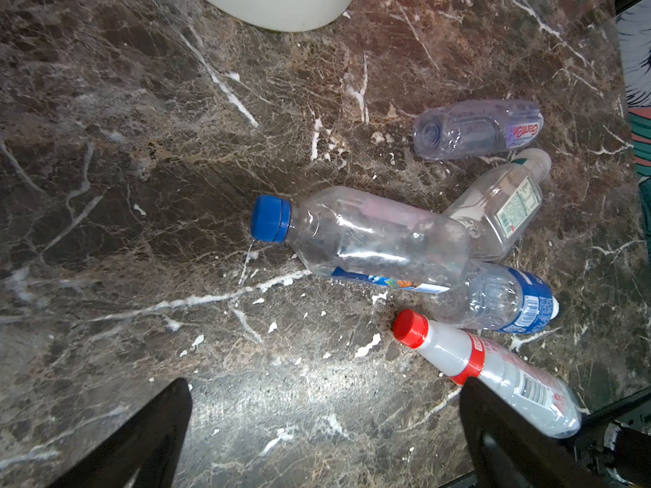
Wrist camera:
- Tell me if the surface at (x=414, y=58) is farther away than the surface at (x=352, y=238). (Y/N)
= Y
- Depth reading at the surface at (x=523, y=101)? Report lengths in cm. Number only.
= 30.5
- depth of the surface at (x=175, y=436)
Report lengths in cm. Number only.
= 8.7
- Tell me how far into the scene the surface at (x=169, y=185) sits, measured from the camera. Report lengths in cm. Number only.
= 20.0
- the depth at the surface at (x=579, y=415)? Report lengths in cm. Number only.
= 28.2
- How far apart are the surface at (x=175, y=436) and the surface at (x=579, y=415) in real space, point to point? Report lengths in cm. Number only.
= 37.3
- the depth at the surface at (x=86, y=414)? Report lengths in cm. Number only.
= 17.2
- dist the surface at (x=352, y=238) to the surface at (x=414, y=58)? Report lengths in cm. Number only.
= 24.7
